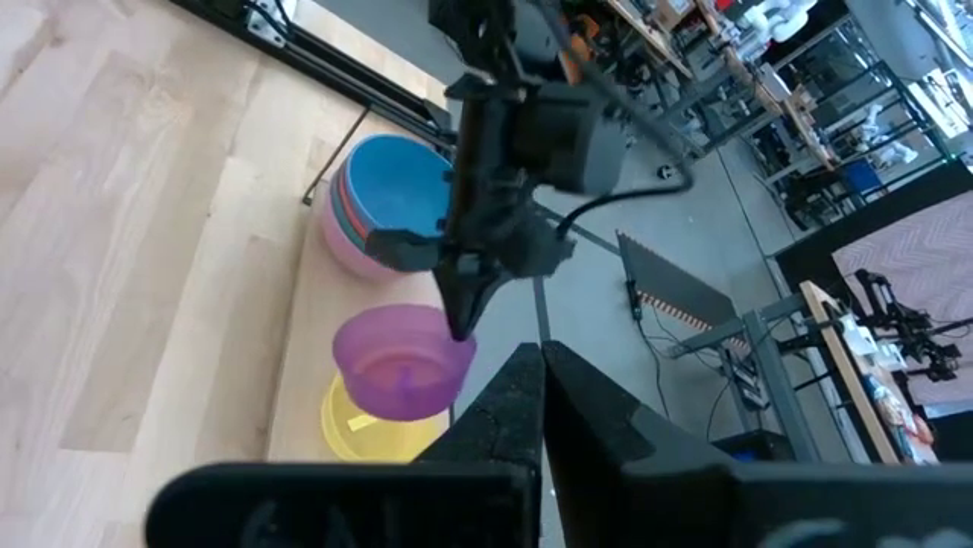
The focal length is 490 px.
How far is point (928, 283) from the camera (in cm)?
367.8
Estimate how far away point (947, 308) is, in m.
3.520
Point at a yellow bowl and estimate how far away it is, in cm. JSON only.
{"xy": [367, 439], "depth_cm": 49.0}
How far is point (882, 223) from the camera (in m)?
4.097
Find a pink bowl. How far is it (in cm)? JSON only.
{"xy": [345, 250], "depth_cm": 51.4}
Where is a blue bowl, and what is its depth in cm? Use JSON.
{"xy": [397, 187], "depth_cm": 57.5}
